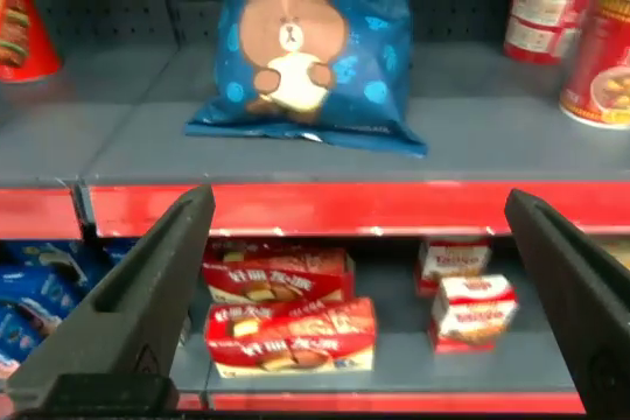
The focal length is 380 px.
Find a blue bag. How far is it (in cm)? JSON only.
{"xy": [312, 75], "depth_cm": 29.4}
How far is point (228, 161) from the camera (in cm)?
31.4
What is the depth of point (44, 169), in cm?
31.4
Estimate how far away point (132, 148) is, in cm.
33.4
